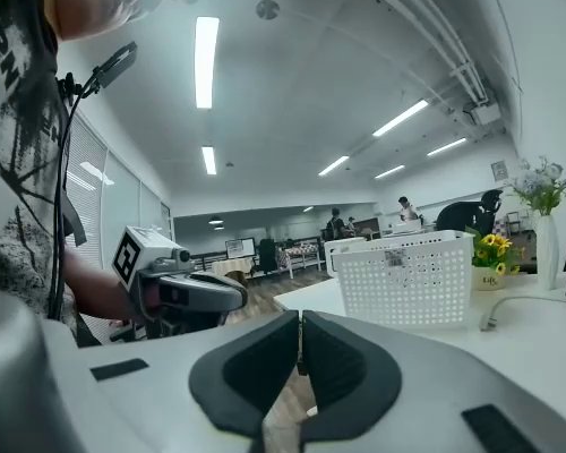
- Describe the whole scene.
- The camera looks out over a gripper's dark jaws into a large room with white walls and long ceiling lights. On the right, a white table holds a perforated white container, yellow flowers and a white vase, while a person on the left holds a device with a black-and-white square marker on it. More people and furniture are visible in the background.
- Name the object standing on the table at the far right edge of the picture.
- It is a white vase holding flowers.
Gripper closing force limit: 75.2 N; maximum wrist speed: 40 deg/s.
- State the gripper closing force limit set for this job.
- 75.2 N
- Quick one: depth of the basket located at [405, 278]? Reply in plain English.
- The basket located at [405, 278] has a depth from the camera of 0.32 m.
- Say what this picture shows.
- A wide-angle view from a gripper in a bright indoor workspace, with a white table to the right and a person holding a similar device on the left.
